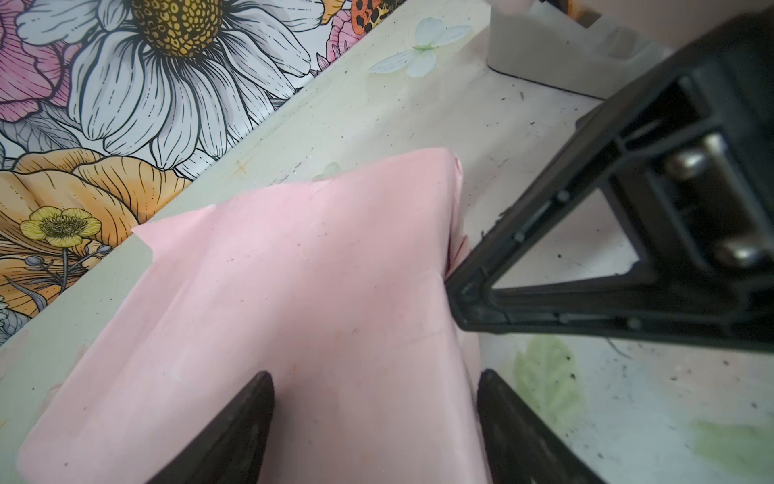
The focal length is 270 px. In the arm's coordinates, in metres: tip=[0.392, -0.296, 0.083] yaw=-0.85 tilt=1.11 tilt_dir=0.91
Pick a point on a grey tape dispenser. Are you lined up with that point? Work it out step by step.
Grey tape dispenser: at (540, 59)
Spot straight below the gripper: (375, 390)
Gap right in the picture: about 0.124 m
Gap up in the picture: about 0.213 m
Picture right, in the arm's axes = (cos(yaw), sin(yaw)) = (cos(-0.85), sin(-0.85)) = (0.660, -0.751)
Picture up, in the arm's axes = (-sin(yaw), cos(yaw)) = (0.751, 0.660)
Move = gap right * picture right + gap up * picture up = 0.124 * (0.660, -0.751) + 0.213 * (0.751, 0.660) = (0.242, 0.047) m
Goal = tip + move = (0.392, -0.296) + (0.242, 0.047) = (0.634, -0.249) m
Distance to move = sqrt(0.242^2 + 0.047^2) = 0.247 m
Lined up (within 0.02 m)? 0.247 >= 0.02, so no
